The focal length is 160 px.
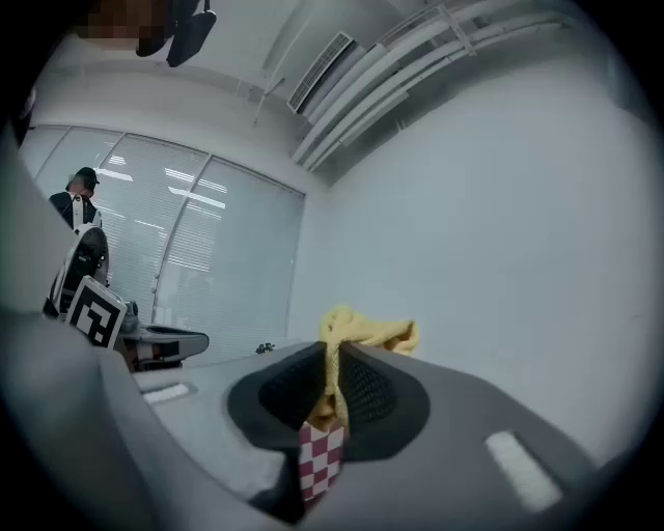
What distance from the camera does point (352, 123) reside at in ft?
4.31

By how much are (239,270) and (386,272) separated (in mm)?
1086

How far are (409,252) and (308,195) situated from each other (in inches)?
53.91

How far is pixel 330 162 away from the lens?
2.08 m

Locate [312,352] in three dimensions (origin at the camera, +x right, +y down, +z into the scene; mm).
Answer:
(-13, 55, 90)

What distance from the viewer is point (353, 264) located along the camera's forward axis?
1170mm

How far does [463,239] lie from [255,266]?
1.40m

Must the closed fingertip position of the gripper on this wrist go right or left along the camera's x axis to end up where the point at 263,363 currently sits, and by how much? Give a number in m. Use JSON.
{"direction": "left", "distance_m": 0.028}

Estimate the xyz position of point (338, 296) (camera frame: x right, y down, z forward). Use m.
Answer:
(0.041, 0.250, 1.192)

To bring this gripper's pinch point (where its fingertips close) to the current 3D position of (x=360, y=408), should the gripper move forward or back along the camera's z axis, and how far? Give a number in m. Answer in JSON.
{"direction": "back", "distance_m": 0.037}

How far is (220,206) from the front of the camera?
1099 millimetres

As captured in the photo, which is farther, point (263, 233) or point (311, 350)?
point (263, 233)

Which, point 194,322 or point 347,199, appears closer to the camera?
point 194,322

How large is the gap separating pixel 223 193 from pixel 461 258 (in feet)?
5.67

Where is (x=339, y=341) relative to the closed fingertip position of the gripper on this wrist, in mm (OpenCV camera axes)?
(12, 4, 1)

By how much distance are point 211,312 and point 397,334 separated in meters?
1.28

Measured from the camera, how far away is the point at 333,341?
0.11 m

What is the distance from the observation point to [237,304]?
42.15 inches

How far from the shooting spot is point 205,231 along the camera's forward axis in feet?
3.29

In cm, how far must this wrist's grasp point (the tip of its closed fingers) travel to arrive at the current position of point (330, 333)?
0.8

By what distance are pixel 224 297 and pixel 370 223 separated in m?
1.23

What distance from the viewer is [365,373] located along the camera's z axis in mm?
71

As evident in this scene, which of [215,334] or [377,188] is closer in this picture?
[215,334]

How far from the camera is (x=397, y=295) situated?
823 mm

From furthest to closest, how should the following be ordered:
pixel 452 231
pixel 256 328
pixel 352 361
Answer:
pixel 256 328 > pixel 452 231 > pixel 352 361

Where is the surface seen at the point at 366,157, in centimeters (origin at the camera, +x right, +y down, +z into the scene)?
(34.7, -111.3, 143.0)

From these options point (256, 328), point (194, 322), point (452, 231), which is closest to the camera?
point (452, 231)
